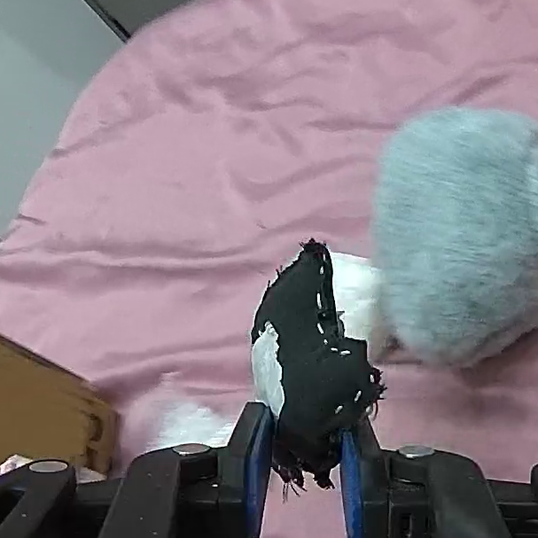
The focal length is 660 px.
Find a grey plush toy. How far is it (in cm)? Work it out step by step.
Position in the image: (467, 214)
Opposite edges: (470, 108), (470, 363)
Apparent size = 363 - 108 = 255 px
Actual size ≈ 8.8 cm
Distance from the camera = focal length · actual size / apparent size = 660 · 8.8 / 255 = 22.8 cm
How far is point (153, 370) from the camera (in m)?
0.346
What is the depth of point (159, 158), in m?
0.481
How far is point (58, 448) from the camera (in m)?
0.301
